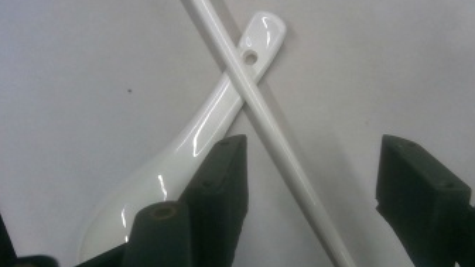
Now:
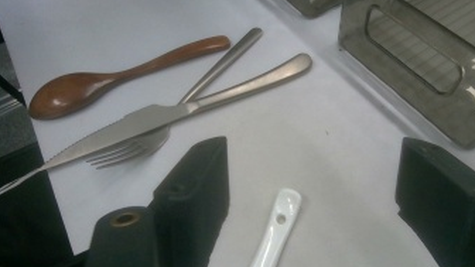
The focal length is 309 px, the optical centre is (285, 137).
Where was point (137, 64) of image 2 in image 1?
out of view
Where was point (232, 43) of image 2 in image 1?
out of view
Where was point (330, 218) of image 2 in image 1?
[323, 69]
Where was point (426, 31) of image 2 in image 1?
out of view
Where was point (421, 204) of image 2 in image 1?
on the gripper
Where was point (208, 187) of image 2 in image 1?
on the gripper
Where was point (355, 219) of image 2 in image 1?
[360, 77]
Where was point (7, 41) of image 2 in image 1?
out of view
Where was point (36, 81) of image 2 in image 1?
out of view
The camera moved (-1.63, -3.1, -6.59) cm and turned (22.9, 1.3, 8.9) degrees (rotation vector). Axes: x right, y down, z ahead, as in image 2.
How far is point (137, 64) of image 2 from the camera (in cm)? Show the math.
Same point in image 1: out of view, so can't triangulate
Depth ≈ 28.7 cm
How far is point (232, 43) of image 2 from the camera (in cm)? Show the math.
Same point in image 1: out of view, so can't triangulate
Depth ≈ 29.7 cm
